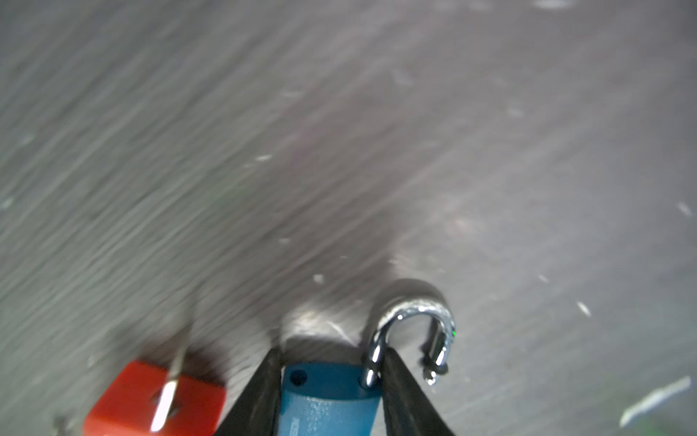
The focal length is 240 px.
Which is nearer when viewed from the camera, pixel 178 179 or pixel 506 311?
pixel 178 179

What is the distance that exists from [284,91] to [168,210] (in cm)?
4.9

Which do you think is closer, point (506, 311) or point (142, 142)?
point (142, 142)

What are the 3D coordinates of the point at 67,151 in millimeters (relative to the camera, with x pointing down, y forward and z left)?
(-19, 69, 76)

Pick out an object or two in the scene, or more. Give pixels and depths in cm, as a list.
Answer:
- small padlock [328,400]: 8.1 cm

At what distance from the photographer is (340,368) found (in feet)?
0.312

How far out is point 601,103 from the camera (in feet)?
0.231

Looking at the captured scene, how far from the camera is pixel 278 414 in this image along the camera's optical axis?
0.083 m

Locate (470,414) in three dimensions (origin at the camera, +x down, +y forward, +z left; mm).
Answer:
(84, 112, -64)

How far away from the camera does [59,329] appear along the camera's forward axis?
3.51 inches

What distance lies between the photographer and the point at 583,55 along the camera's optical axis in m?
0.066

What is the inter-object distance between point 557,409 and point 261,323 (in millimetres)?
141

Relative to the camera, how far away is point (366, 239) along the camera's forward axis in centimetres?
8.2

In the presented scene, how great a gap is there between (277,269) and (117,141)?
0.189 feet

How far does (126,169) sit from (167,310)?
4.7 centimetres

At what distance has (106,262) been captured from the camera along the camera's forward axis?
0.081 m

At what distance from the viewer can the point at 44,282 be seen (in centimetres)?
8.3
